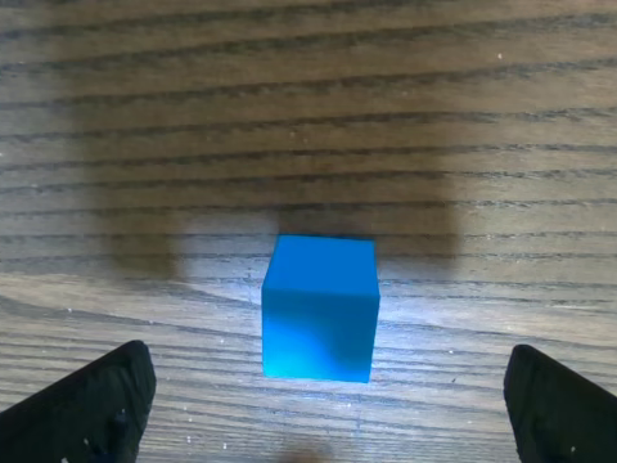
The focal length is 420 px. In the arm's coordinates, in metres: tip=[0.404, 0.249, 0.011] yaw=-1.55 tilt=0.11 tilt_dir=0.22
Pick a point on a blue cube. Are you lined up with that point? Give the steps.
Blue cube: at (320, 309)
Spot straight below the gripper: (329, 365)
Error right in the image ≈ -0.003 m
Error up in the image ≈ 0.016 m
Image right, in the arm's axes = (cos(yaw), sin(yaw)) = (cos(-1.55), sin(-1.55)) = (0.021, -1.000)
Image up, in the arm's axes = (-sin(yaw), cos(yaw)) = (1.000, 0.021)
Move = error right × image right + error up × image up = -0.003 × (0.021, -1.000) + 0.016 × (1.000, 0.021) = (0.016, 0.003) m
Goal = tip + move = (0.404, 0.249) + (0.016, 0.003) = (0.420, 0.252) m
Distance to move = √(0.016² + 0.003²) = 0.016 m
Lined up (within 0.02 m)? 0.016 < 0.02, so yes
